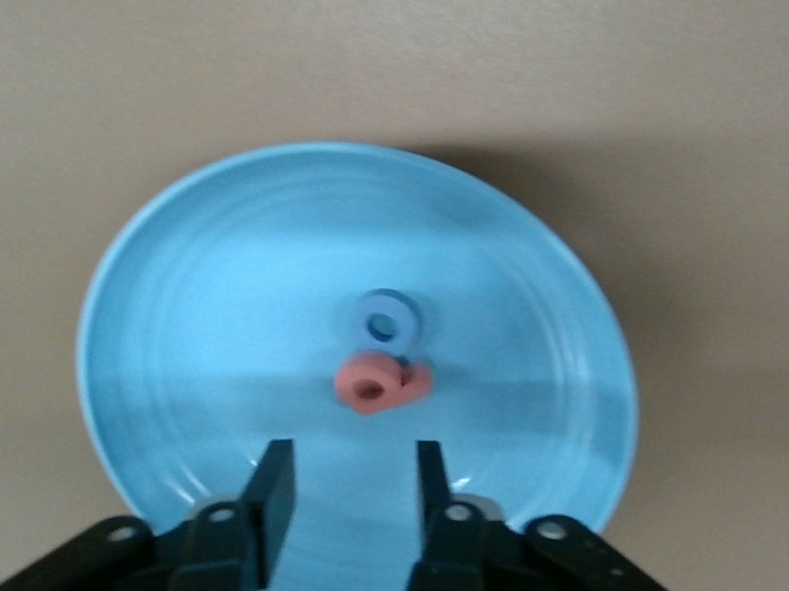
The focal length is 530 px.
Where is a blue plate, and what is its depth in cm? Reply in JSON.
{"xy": [216, 330], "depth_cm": 20.0}
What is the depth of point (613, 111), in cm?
16.6
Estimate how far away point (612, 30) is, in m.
0.16
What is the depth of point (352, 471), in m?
0.21
